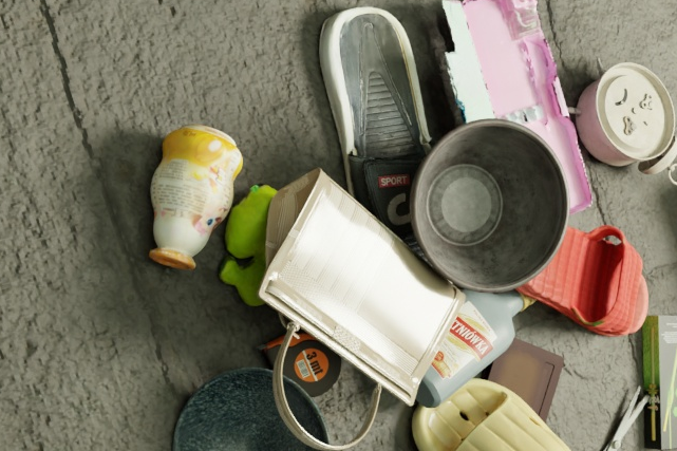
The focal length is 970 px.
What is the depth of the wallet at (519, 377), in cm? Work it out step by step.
Endpoints: (482, 373), (547, 418)
True size ≈ 7.9 cm
Apparent size = √((547 - 482)² + (418 - 373)²) = 79 px
Depth = focal length × true size / apparent size = 970 × 7.9 / 79 = 97.0 cm
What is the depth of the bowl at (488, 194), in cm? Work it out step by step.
Endpoints: (488, 119), (488, 292)
True size ≈ 15.0 cm
Apparent size = 292 - 119 = 173 px
Depth = focal length × true size / apparent size = 970 × 15.0 / 173 = 84.1 cm
